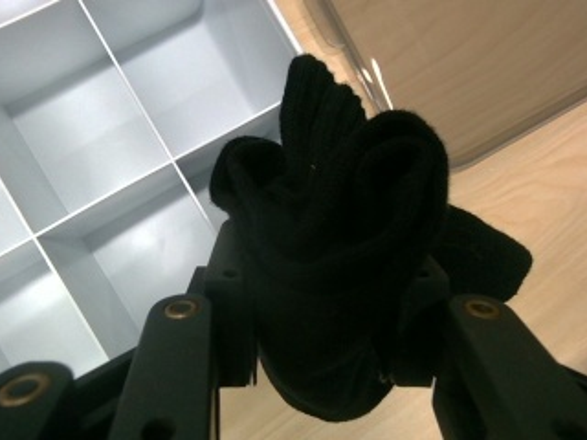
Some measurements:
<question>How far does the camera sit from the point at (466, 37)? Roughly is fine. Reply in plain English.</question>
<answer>The point at (466, 37) sits about 251 millimeters away.</answer>
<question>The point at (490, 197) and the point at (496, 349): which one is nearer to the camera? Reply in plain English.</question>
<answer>I'd say the point at (496, 349).</answer>
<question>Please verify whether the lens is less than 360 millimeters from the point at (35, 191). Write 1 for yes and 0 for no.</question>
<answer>1</answer>
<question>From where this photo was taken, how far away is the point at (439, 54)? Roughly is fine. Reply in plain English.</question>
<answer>247 millimeters from the camera.</answer>
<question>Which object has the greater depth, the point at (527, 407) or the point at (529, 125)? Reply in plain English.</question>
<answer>The point at (529, 125) is the farther one.</answer>
